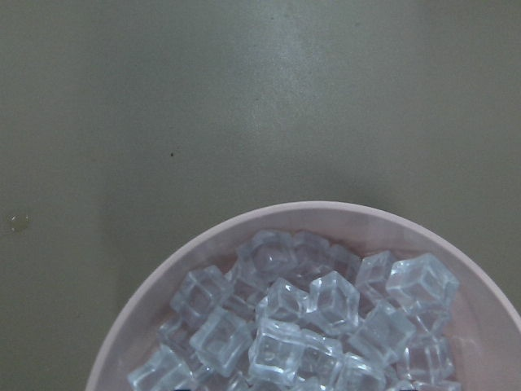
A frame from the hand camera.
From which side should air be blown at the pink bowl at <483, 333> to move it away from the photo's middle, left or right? left
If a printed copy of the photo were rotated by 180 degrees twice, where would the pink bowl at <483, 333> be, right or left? right
